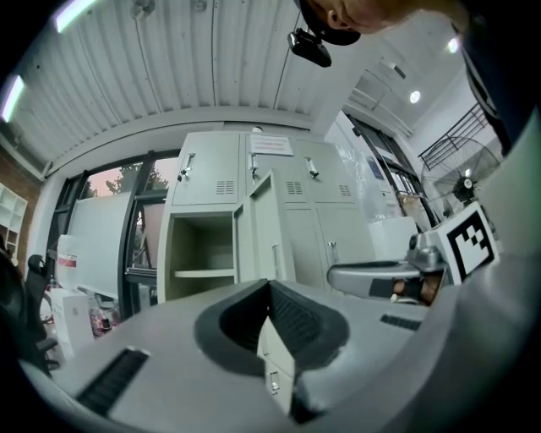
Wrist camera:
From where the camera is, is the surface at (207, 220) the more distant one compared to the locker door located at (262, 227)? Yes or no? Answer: yes
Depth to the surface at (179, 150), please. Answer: 135.9 cm
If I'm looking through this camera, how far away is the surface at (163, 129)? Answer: 107.0 cm
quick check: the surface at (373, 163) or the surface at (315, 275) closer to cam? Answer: the surface at (315, 275)
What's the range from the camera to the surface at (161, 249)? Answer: 35.2 cm
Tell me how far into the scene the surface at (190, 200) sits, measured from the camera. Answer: 43.6 cm
